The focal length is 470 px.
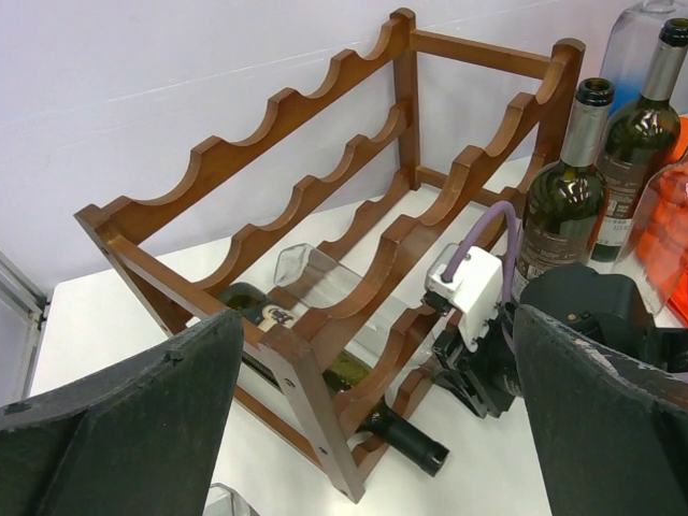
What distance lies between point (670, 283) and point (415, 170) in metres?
0.372

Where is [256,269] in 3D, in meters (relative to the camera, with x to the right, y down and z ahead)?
(-0.122, 0.016, 0.669)

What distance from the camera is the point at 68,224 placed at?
658 millimetres

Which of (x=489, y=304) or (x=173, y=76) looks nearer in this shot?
(x=489, y=304)

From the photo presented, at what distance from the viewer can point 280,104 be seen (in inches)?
17.61

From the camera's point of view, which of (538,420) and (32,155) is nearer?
(538,420)

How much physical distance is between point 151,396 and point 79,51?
1.816 feet

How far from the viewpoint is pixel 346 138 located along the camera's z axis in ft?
2.195

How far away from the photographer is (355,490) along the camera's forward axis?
417 millimetres

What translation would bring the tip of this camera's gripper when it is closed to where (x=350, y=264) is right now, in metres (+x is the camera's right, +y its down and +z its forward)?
(0.000, -0.009, 0.498)

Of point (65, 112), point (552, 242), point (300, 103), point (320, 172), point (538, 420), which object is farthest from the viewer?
point (320, 172)

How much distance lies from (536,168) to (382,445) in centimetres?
34.3

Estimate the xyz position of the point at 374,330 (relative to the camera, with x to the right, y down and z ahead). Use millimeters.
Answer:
(38, 87, 555)

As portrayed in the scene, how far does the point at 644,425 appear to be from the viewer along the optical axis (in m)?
0.072

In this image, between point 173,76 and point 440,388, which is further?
point 173,76

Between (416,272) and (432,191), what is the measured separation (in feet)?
0.543

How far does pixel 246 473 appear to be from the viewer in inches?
18.80

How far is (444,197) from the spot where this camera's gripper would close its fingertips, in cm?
21.2

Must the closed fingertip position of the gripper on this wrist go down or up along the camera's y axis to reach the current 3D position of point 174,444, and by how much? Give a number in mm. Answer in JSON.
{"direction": "down", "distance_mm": 21}

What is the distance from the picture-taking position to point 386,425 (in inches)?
17.26

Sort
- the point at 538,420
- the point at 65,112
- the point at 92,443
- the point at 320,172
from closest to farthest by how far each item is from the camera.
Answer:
the point at 92,443 < the point at 538,420 < the point at 65,112 < the point at 320,172

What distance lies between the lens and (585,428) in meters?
0.093

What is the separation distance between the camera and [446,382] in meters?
0.455

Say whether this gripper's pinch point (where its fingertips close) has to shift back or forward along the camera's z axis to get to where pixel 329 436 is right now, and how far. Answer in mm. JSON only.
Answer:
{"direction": "forward", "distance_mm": 175}

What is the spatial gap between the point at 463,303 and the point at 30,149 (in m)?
0.543

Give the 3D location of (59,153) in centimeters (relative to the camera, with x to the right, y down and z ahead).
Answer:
(-34.4, -12.7, 59.1)
